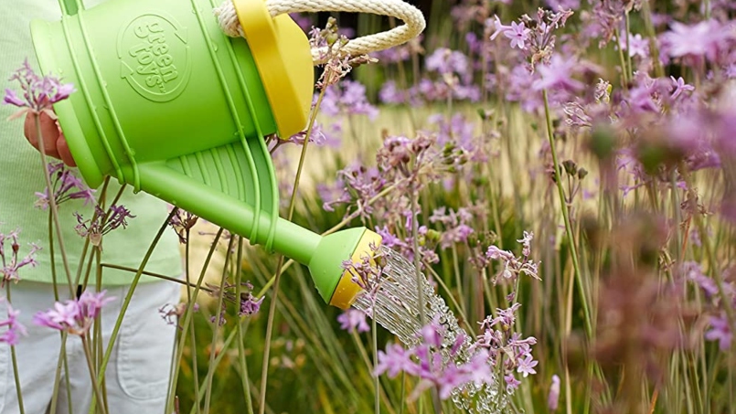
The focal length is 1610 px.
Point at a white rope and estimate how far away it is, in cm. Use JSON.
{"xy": [339, 5], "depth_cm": 89.3}
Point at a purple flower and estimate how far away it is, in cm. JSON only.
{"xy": [435, 363], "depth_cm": 80.1}
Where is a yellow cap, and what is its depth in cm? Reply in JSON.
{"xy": [271, 41], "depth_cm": 90.4}
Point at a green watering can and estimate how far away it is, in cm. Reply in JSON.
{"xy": [189, 95], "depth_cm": 92.9}
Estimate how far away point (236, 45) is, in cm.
92.2
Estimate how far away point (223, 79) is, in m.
0.920
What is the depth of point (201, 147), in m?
0.944
